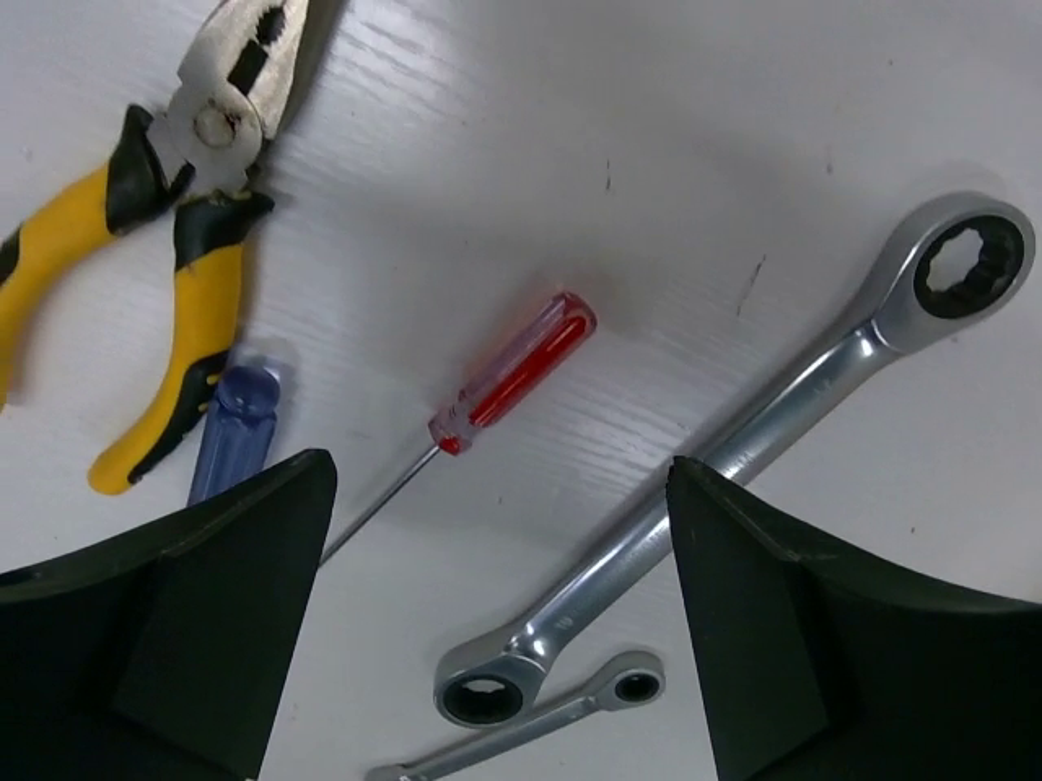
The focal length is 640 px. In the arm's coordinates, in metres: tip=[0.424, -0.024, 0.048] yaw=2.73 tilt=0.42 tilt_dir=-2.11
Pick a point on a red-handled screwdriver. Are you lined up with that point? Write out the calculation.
Red-handled screwdriver: at (513, 371)
Where the gripper would land: (494, 423)
Gap right in the picture ≈ 0.006 m
Gap up in the picture ≈ 0.014 m
Picture right, in the arm's axes = (cos(yaw), sin(yaw)) = (cos(2.73), sin(2.73)) = (-0.916, 0.400)
Picture up, in the arm's axes = (-sin(yaw), cos(yaw)) = (-0.400, -0.916)
Move = gap right × picture right + gap up × picture up = 0.006 × (-0.916, 0.400) + 0.014 × (-0.400, -0.916) = (-0.011, -0.010) m
Target = tip + move = (0.424, -0.024) + (-0.011, -0.010) = (0.413, -0.034) m
Distance to move = √((-0.011)² + (-0.010)²) = 0.015 m
Lined up (within 0.02 m)? 0.015 < 0.02, so yes
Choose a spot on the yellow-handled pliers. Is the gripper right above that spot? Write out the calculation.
Yellow-handled pliers: at (179, 212)
Where the gripper would land: (494, 423)
Gap right in the picture ≈ -0.069 m
Gap up in the picture ≈ 0.055 m
Picture right, in the arm's axes = (cos(yaw), sin(yaw)) = (cos(2.73), sin(2.73)) = (-0.916, 0.400)
Picture up, in the arm's axes = (-sin(yaw), cos(yaw)) = (-0.400, -0.916)
Move = gap right × picture right + gap up × picture up = -0.069 × (-0.916, 0.400) + 0.055 × (-0.400, -0.916) = (0.041, -0.078) m
Target = tip + move = (0.424, -0.024) + (0.041, -0.078) = (0.465, -0.102) m
Distance to move = √(0.041² + (-0.078)²) = 0.088 m
Lined up (within 0.02 m)? 0.088 ≥ 0.02, so no
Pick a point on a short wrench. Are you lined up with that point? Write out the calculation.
Short wrench: at (538, 724)
Where the gripper would land: (494, 423)
Gap right in the picture ≈ 0.015 m
Gap up in the picture ≈ -0.137 m
Picture right, in the arm's axes = (cos(yaw), sin(yaw)) = (cos(2.73), sin(2.73)) = (-0.916, 0.400)
Picture up, in the arm's axes = (-sin(yaw), cos(yaw)) = (-0.400, -0.916)
Move = gap right × picture right + gap up × picture up = 0.015 × (-0.916, 0.400) + (-0.137) × (-0.400, -0.916) = (0.041, 0.131) m
Target = tip + move = (0.424, -0.024) + (0.041, 0.131) = (0.465, 0.107) m
Distance to move = √(0.041² + 0.131²) = 0.137 m
Lined up (within 0.02 m)? 0.137 ≥ 0.02, so no
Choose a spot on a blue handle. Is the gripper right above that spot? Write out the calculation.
Blue handle: at (228, 431)
Where the gripper would land: (494, 423)
Gap right in the picture ≈ -0.069 m
Gap up in the picture ≈ 0.000 m
Picture right, in the arm's axes = (cos(yaw), sin(yaw)) = (cos(2.73), sin(2.73)) = (-0.916, 0.400)
Picture up, in the arm's axes = (-sin(yaw), cos(yaw)) = (-0.400, -0.916)
Move = gap right × picture right + gap up × picture up = -0.069 × (-0.916, 0.400) + 0.000 × (-0.400, -0.916) = (0.063, -0.028) m
Target = tip + move = (0.424, -0.024) + (0.063, -0.028) = (0.487, -0.052) m
Distance to move = √(0.063² + (-0.028)²) = 0.069 m
Lined up (within 0.02 m)? 0.069 ≥ 0.02, so no
